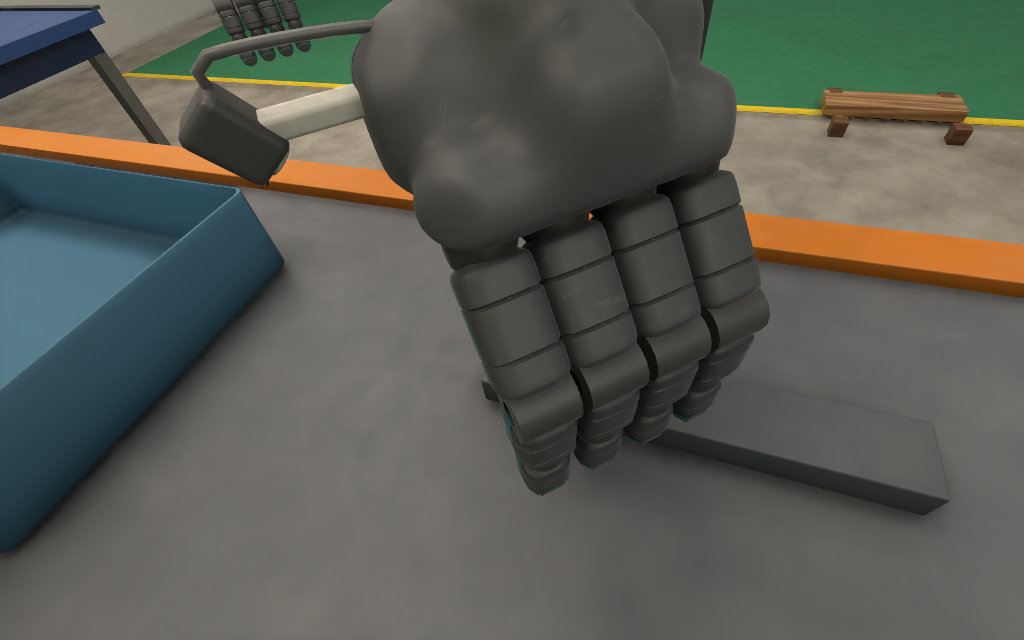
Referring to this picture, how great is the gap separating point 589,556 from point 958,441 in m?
0.248

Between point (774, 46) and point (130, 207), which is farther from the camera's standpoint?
point (774, 46)

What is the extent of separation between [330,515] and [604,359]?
0.236m

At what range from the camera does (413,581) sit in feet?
0.888

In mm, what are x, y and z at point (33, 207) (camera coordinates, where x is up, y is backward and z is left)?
(145, -589, 617)

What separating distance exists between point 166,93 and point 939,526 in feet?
14.708

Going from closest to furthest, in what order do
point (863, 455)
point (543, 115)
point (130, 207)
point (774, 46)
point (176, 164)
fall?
point (543, 115)
point (863, 455)
point (130, 207)
point (176, 164)
point (774, 46)

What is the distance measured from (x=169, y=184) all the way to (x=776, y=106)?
2.687 metres

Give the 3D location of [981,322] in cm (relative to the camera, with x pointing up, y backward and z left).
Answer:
(-0.2, -34.8, -35.7)

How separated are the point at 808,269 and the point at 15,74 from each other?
9.093 ft

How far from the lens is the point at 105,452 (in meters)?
0.347

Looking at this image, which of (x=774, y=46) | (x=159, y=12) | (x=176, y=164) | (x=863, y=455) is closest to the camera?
(x=863, y=455)

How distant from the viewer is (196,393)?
0.379 m

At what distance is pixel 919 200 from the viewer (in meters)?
1.757

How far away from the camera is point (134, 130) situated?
2.945m

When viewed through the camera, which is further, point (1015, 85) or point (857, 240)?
point (1015, 85)

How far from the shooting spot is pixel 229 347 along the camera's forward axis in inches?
16.11

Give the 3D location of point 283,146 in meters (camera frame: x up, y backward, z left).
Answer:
(0.054, -0.141, 0.071)

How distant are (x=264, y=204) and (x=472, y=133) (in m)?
0.519

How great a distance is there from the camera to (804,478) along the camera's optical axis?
280 mm

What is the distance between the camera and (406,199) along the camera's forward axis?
0.510 metres

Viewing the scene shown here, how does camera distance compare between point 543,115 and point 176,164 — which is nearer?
point 543,115

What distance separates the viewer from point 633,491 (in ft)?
0.958
